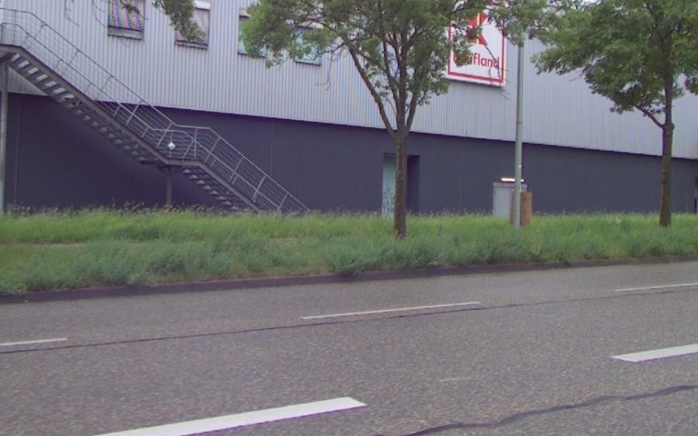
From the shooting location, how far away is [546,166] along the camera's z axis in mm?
39762

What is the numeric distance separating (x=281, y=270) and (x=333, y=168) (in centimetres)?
1863

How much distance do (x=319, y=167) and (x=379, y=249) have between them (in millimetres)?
16852

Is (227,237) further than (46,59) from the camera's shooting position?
No

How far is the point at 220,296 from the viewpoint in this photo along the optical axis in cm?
1038

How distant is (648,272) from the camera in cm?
1475

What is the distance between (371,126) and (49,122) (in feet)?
46.3

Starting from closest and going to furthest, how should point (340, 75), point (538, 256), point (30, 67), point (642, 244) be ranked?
point (538, 256), point (642, 244), point (30, 67), point (340, 75)

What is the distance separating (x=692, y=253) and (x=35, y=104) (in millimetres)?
19811

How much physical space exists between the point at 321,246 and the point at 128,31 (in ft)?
49.2

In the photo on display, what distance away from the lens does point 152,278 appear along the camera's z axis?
36.8 feet

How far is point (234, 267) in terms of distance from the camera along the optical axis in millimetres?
12378

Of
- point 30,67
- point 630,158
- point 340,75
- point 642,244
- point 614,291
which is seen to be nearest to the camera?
point 614,291

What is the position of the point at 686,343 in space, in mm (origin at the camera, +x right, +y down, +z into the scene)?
(3228, 1160, 7758)

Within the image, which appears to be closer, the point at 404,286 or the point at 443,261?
the point at 404,286

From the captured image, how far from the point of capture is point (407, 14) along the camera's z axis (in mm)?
16488

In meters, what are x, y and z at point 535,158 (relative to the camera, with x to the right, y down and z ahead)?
(9.38, -2.99, 39.06)

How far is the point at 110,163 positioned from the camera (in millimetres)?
25021

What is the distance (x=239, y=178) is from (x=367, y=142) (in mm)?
6576

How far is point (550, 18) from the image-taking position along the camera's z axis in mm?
14984

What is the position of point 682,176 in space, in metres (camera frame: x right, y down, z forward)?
(19.84, -2.52, 47.51)

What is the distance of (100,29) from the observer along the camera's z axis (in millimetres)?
24256

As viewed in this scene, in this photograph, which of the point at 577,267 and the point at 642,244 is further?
the point at 642,244
